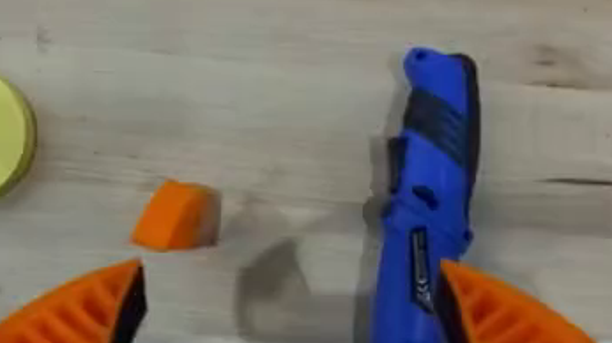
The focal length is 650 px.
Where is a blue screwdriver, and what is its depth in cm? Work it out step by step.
Location: (434, 149)
Endpoints: (384, 235), (470, 243)
Size in the image = √((470 − 384)² + (243 − 235)²) = 86 px
Real size ≈ 5.1 cm
Distance from the camera = focal length × real size / size in the image = 650 × 5.1 / 86 = 38.5 cm
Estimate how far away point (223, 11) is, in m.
0.419
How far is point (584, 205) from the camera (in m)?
0.404
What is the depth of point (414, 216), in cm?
37.2
